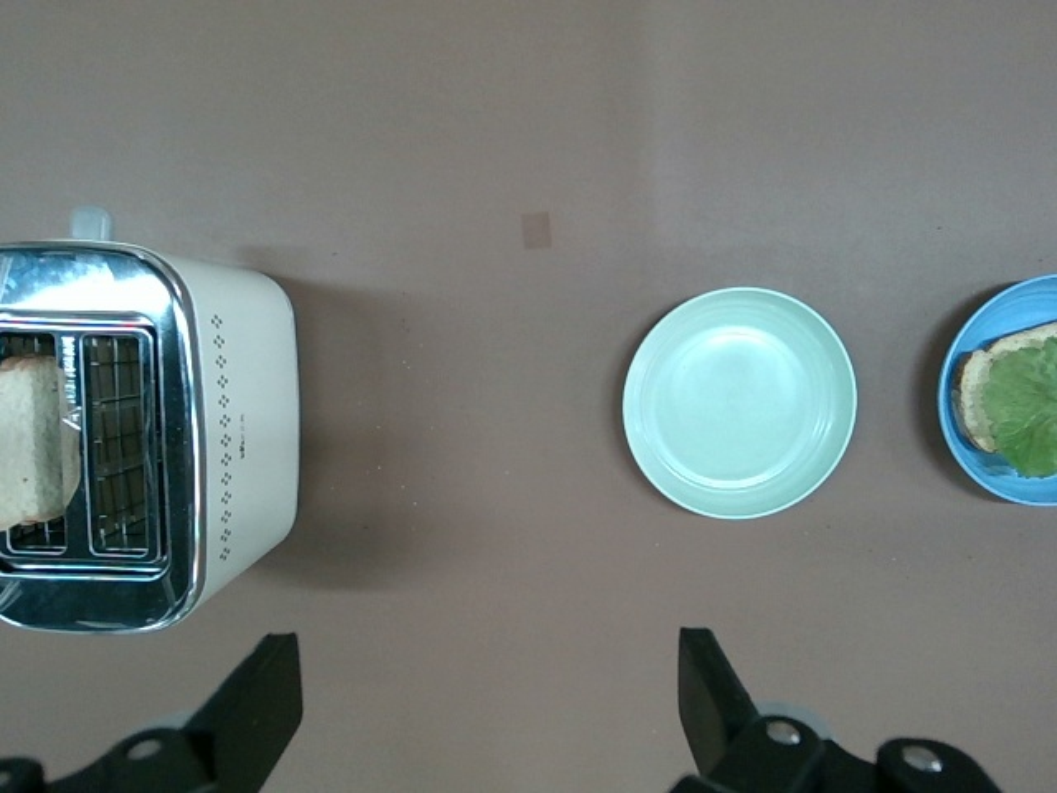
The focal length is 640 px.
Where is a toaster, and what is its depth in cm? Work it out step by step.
Position in the image: (174, 351)
Edges: (149, 251), (149, 630)
Span in pixels = 630 - 251 = 379 px
Real span ~ 23.9 cm
Depth = focal length * real span / span in pixels = 640 * 23.9 / 379 = 40.4 cm
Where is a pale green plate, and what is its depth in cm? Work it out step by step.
Position in the image: (739, 389)
Edges: (623, 403), (856, 403)
Span in pixels = 856 - 623 = 233 px
Real span ~ 19.9 cm
Depth = focal length * real span / span in pixels = 640 * 19.9 / 233 = 54.7 cm
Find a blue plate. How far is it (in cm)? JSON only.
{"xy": [1026, 306], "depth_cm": 54.4}
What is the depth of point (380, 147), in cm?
54.7
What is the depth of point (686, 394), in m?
0.56
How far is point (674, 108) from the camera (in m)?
0.54
